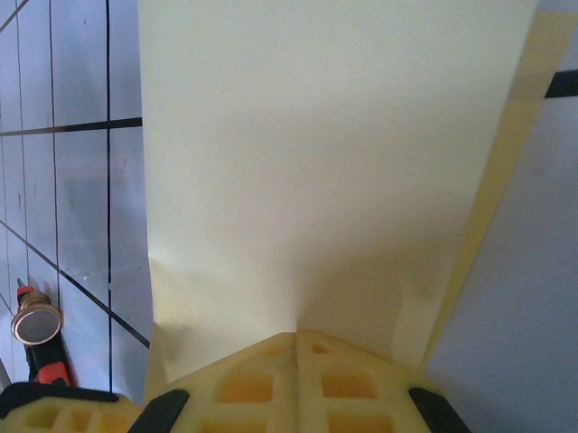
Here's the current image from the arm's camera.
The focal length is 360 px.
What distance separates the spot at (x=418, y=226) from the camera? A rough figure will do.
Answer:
7 cm.
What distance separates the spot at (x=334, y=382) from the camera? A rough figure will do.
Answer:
7 cm.
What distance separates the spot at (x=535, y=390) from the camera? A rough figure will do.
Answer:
6 cm.
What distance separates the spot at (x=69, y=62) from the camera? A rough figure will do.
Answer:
22 cm.
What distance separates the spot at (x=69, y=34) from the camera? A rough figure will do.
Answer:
21 cm.
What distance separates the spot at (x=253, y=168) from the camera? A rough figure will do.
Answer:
10 cm.
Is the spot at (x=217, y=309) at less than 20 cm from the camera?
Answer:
Yes.
